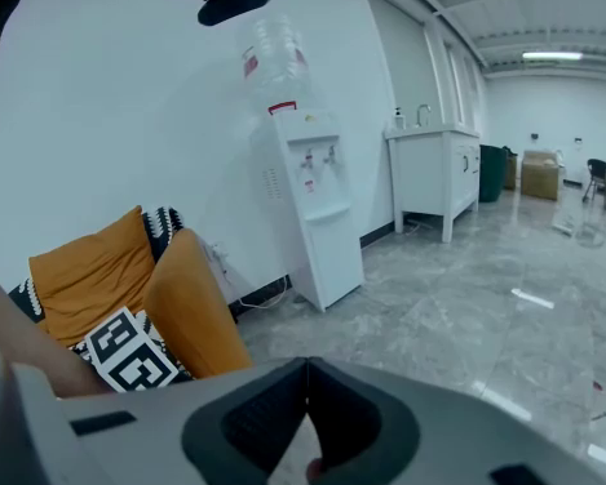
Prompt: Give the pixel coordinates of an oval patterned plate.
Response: I can't find the oval patterned plate in this picture.

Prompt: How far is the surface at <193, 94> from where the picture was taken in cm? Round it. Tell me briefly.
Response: I'd say 67 centimeters.

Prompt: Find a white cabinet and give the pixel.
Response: <438, 178>

